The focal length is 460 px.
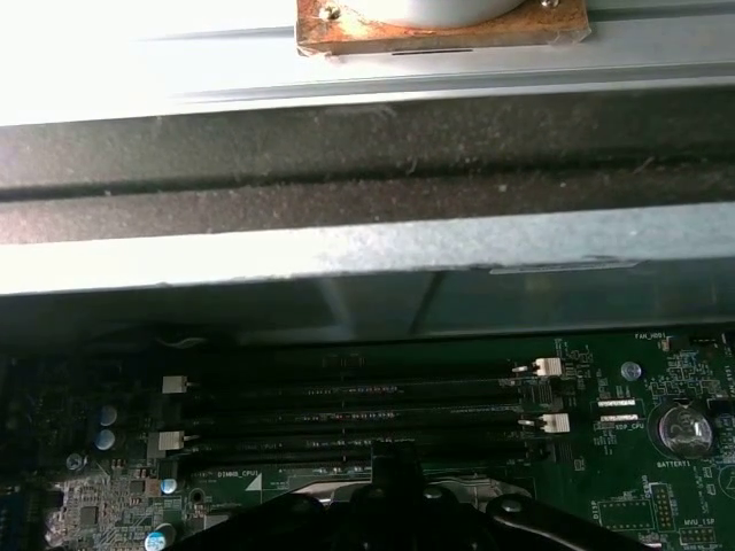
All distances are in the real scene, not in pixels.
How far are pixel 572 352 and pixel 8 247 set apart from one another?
190 mm

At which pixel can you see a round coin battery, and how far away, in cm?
[683,428], 17.5 cm

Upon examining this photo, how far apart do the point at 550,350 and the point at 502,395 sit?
0.029m

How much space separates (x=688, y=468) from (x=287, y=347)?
0.166 m

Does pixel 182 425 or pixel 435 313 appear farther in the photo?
pixel 182 425

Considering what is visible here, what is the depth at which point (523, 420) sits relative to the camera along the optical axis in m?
0.177

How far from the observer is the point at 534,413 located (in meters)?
0.178

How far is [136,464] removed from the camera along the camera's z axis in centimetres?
18.1

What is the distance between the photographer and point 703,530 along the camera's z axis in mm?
171

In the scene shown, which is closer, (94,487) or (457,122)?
(457,122)

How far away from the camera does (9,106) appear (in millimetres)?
249

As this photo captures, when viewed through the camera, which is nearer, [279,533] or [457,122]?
[457,122]

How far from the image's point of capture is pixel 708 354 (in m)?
0.187

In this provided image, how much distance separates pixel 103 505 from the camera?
17.7cm

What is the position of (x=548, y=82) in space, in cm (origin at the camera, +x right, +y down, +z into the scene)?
(9.7, -10.7, 24.2)

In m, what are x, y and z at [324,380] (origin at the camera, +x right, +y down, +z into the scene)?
(-0.018, 0.041, 0.187)

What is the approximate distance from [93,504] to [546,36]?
309 mm

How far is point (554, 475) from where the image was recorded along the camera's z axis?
177 mm
